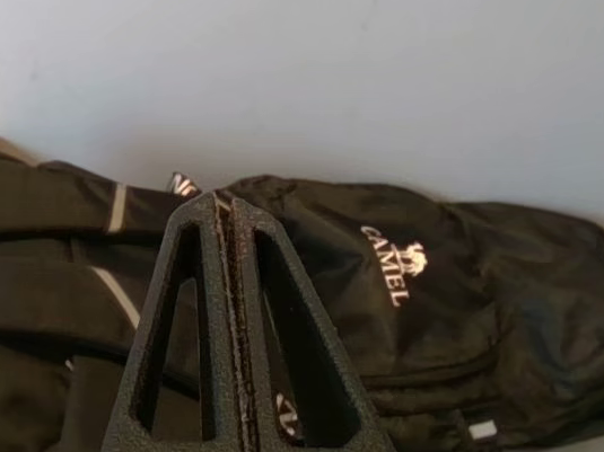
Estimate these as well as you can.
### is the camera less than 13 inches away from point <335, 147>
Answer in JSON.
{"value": false}

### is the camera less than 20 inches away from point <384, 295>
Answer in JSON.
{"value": false}

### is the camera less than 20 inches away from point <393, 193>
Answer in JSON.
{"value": false}

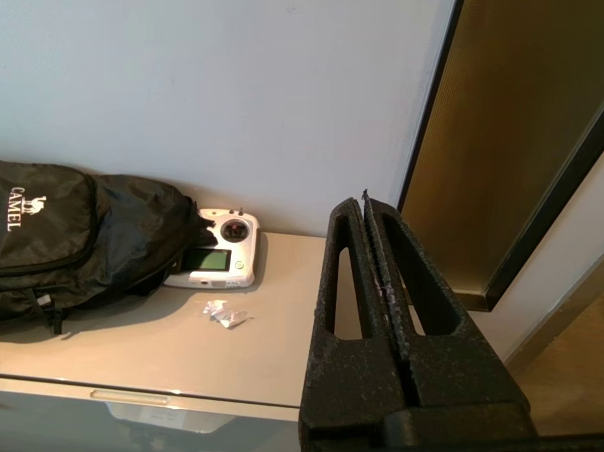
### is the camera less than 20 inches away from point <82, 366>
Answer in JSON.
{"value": false}

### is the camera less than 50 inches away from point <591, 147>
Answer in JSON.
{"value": true}

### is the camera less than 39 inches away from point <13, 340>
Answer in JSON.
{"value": true}

